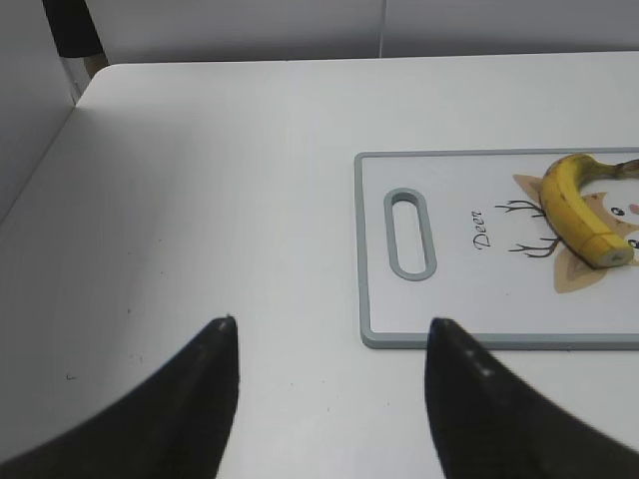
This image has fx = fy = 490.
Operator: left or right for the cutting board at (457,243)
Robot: From what I can see, right.
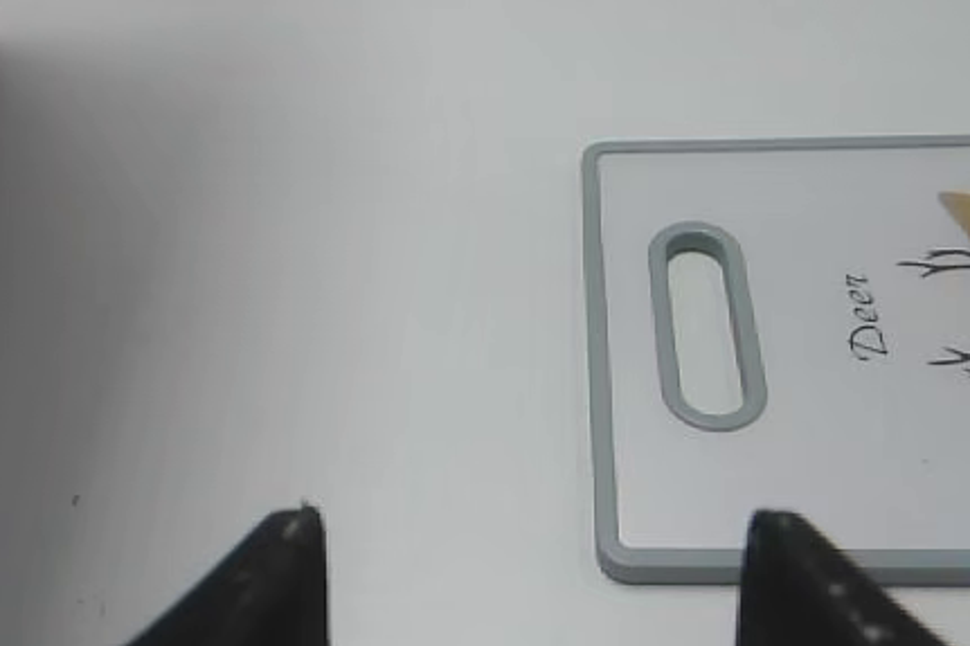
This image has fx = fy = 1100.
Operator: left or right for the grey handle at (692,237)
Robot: From what I can see, right.
